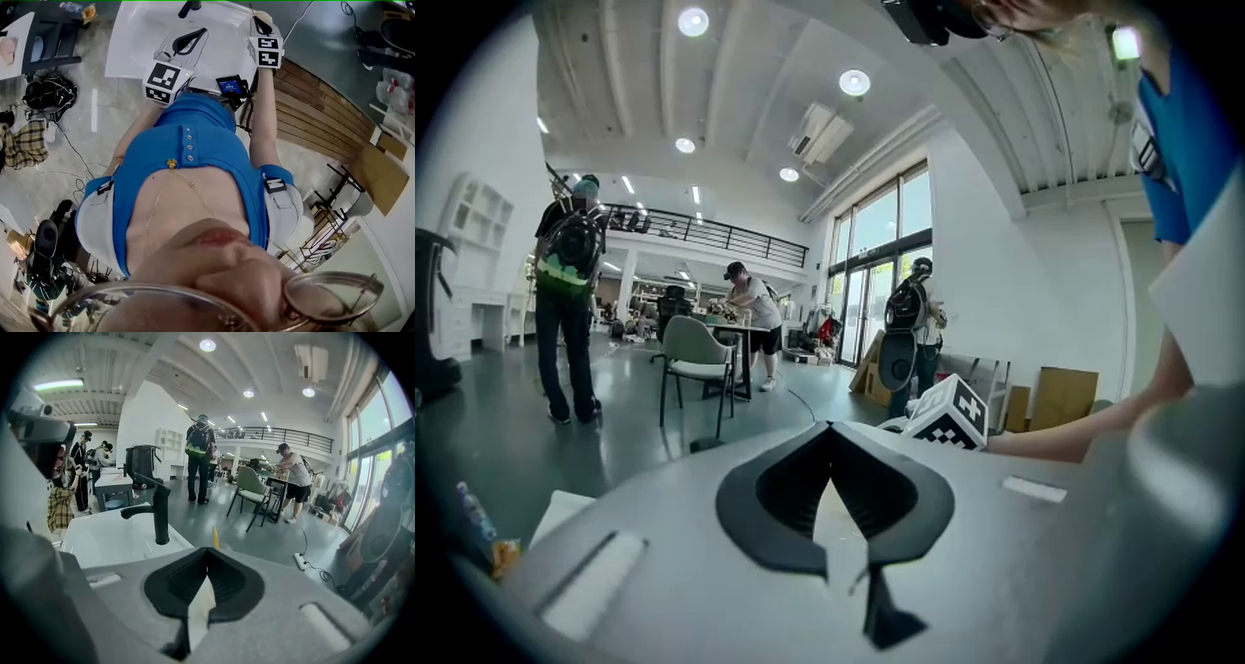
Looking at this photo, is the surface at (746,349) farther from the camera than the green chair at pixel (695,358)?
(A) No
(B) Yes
B
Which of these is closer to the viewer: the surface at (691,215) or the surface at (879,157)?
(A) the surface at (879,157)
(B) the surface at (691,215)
A
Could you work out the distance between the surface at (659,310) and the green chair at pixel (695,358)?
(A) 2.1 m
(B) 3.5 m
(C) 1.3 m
A
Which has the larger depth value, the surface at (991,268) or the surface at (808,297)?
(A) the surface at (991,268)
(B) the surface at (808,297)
B
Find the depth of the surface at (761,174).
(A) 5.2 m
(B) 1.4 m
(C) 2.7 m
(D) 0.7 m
A
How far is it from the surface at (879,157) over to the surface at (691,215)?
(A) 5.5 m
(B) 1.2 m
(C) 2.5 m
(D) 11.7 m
A
